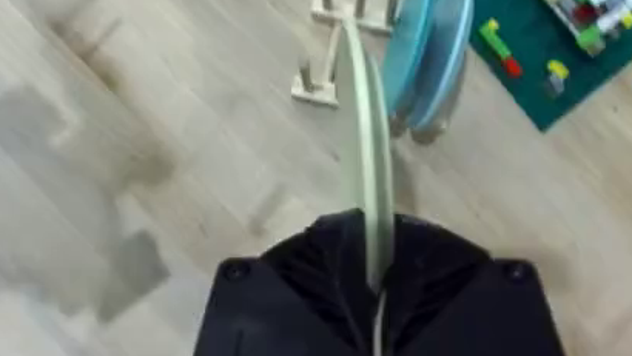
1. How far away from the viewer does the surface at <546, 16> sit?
45.4 centimetres.
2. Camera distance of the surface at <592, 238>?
43.3 centimetres.
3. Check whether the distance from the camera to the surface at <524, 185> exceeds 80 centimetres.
Nope.
